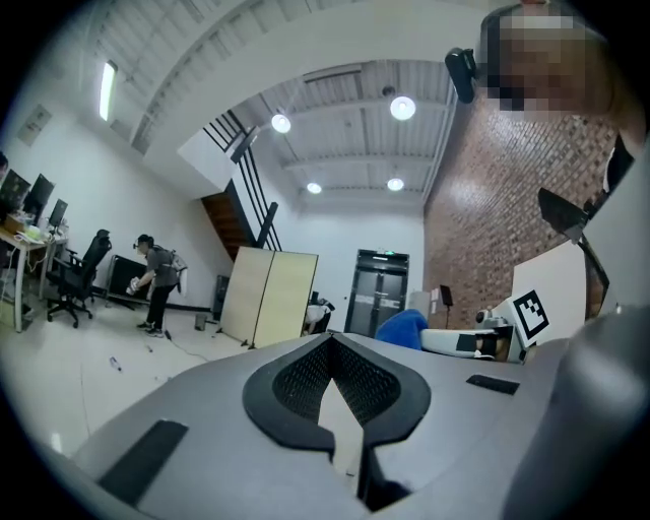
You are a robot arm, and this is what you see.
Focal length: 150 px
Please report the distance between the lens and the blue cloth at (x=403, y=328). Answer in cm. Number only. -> 16
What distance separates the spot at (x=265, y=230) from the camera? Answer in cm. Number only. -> 368
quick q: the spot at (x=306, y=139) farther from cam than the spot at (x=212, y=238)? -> yes
